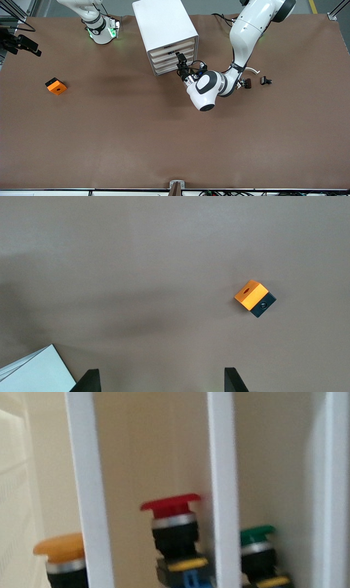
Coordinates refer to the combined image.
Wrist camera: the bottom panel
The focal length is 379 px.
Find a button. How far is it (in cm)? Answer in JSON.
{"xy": [62, 551], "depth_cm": 22.3}
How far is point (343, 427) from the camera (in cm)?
20.2
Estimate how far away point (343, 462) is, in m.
0.206
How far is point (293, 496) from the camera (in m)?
0.252
